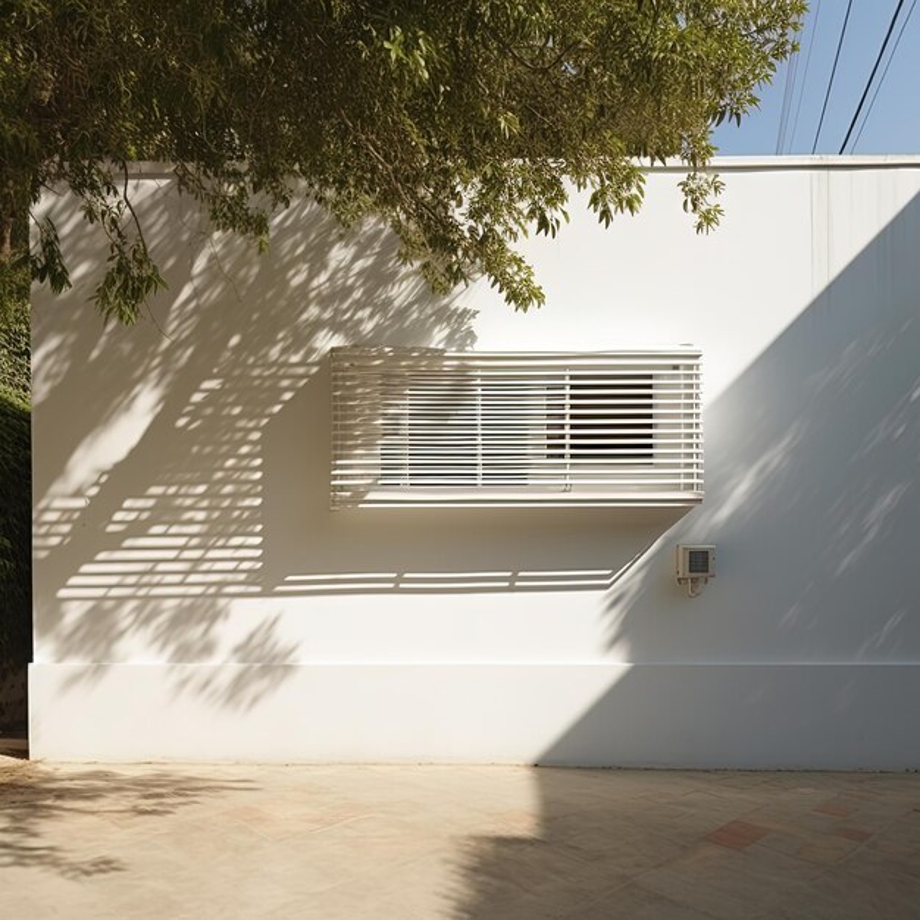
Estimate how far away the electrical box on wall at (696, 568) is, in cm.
520.7
